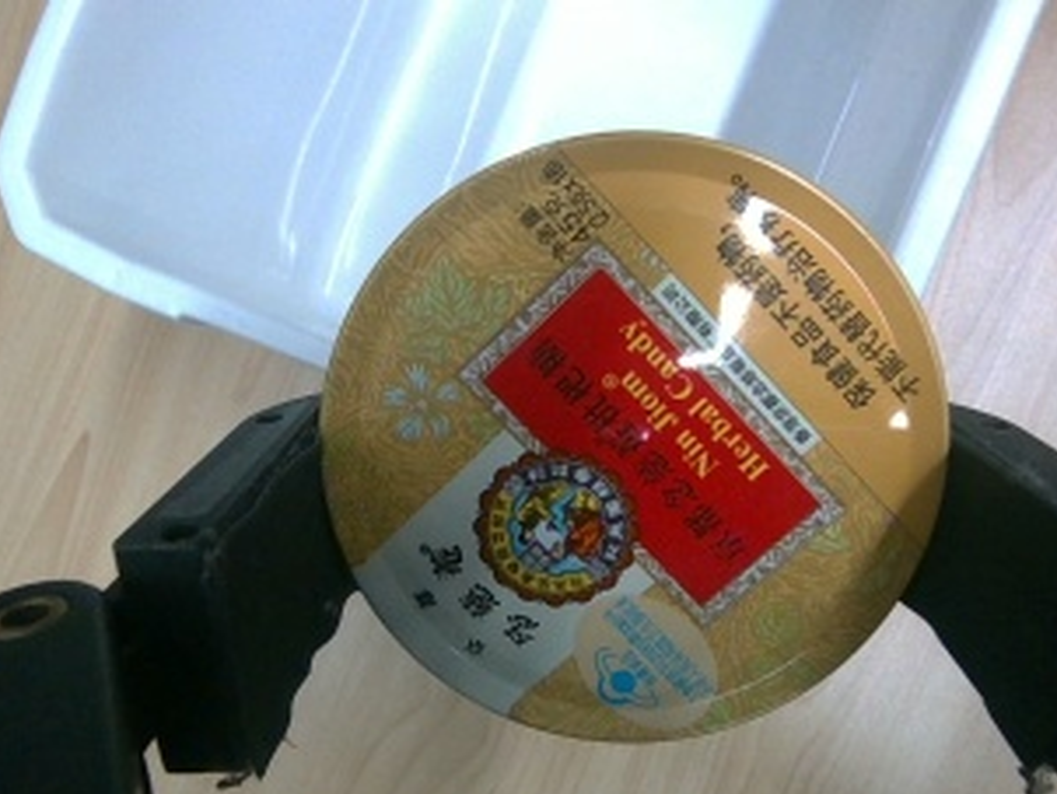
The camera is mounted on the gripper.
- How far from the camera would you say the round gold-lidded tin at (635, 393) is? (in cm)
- around 8.0 cm
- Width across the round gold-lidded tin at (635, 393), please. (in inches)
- around 2.7 in
